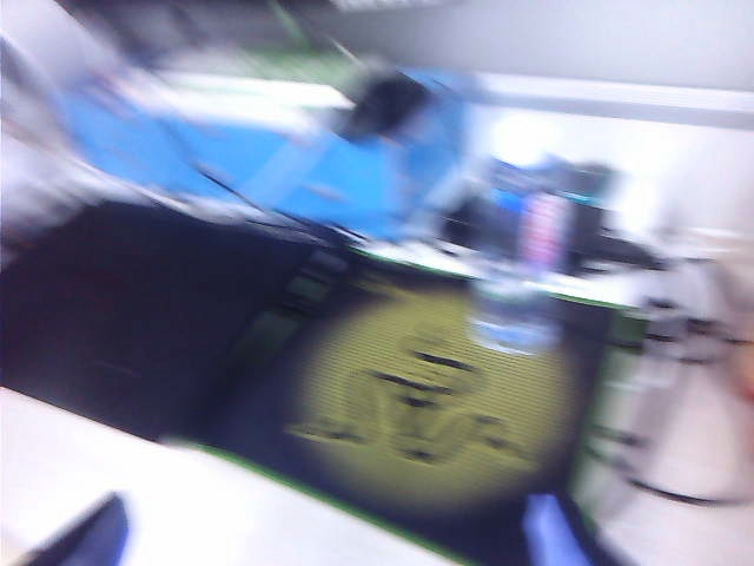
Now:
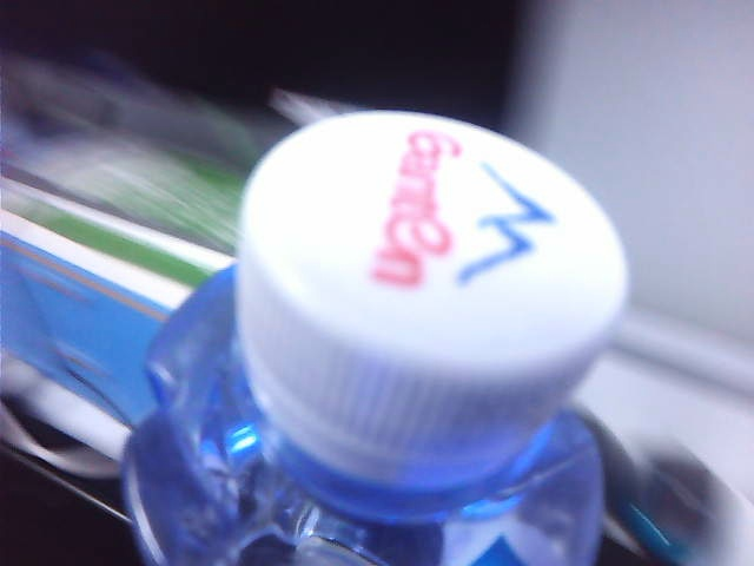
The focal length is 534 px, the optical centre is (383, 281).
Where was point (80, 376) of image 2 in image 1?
[207, 174]
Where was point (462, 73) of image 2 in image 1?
out of view
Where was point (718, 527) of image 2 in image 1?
[606, 186]
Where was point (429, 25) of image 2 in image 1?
out of view
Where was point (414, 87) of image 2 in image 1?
out of view
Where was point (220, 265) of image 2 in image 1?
[276, 85]
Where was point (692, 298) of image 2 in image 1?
[585, 52]
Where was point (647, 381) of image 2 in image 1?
[565, 118]
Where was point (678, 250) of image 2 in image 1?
[570, 19]
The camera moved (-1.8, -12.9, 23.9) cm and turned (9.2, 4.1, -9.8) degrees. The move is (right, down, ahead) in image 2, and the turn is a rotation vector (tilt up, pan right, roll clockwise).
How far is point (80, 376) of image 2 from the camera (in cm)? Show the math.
Match in image 1: (207, 174)
Lens distortion: small
Corrected for the turn = (207, 174) rotated by (-9.2, -4.1, 9.8) degrees = (182, 228)
Shift in y = 228 − 376 = -148 px
Pixels from centre = 228 − 281 = -53 px
Depth = (focal length × move down − pixels from centre × move ahead) ÷ shift = (534 × (-12.9) − (-53) × 23.9) ÷ (-148) = (-6888.6 − (-1266.7)) ÷ (-148) = -5621.9 ÷ (-148) = 38.0 cm
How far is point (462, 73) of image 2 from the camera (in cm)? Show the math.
Match in image 1: out of view, so can't triangulate
Depth by eye ≈ 30.2 cm
